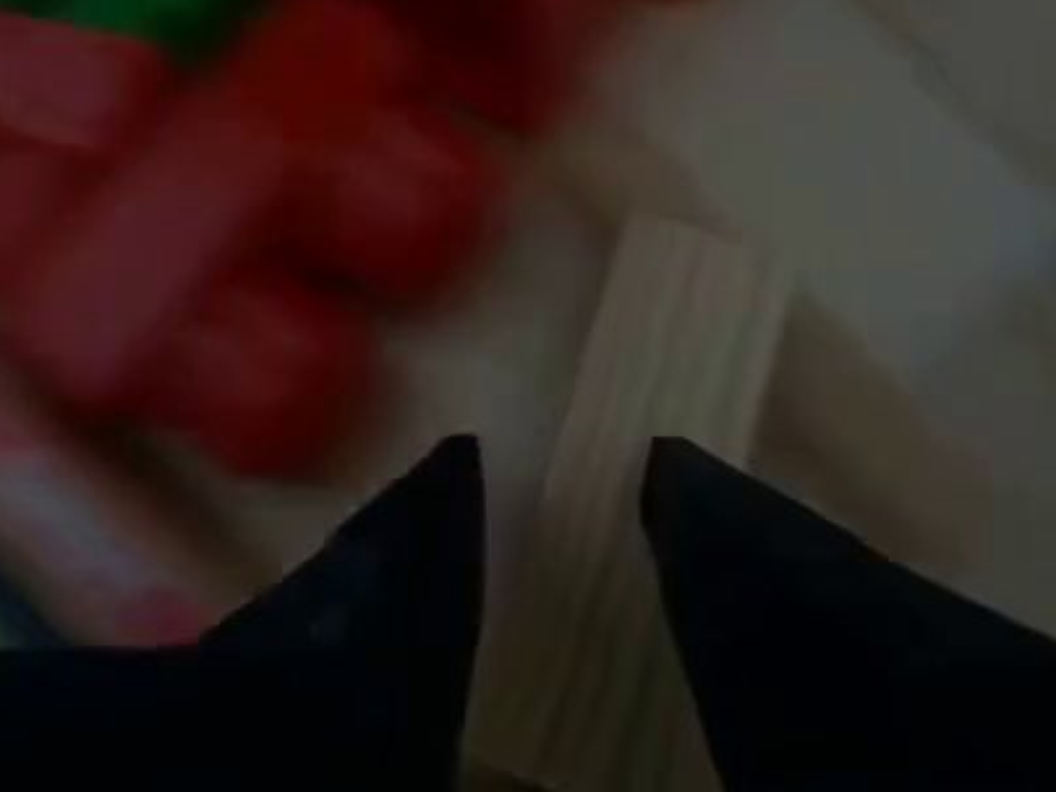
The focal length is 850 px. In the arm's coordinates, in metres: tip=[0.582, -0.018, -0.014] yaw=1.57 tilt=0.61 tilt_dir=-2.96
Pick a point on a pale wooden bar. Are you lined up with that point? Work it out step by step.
Pale wooden bar: at (660, 348)
Where the gripper would land, going straight down: (577, 469)
Offset right in the image ≈ 0.011 m
Offset up in the image ≈ 0.014 m
Image right, in the arm's axes = (cos(yaw), sin(yaw)) = (cos(1.57), sin(1.57)) = (0.001, 1.000)
Image up, in the arm's axes = (-sin(yaw), cos(yaw)) = (-1.000, 0.001)
Move = offset right · image right + offset up · image up = 0.011 · (0.001, 1.000) + 0.014 · (-1.000, 0.001) = (-0.014, 0.011) m
New position = tip + move = (0.582, -0.018) + (-0.014, 0.011) = (0.568, -0.007) m
Distance to move = √((-0.014)² + 0.011²) = 0.018 m
Lined up (within 0.02 m)? 0.018 < 0.02, so yes
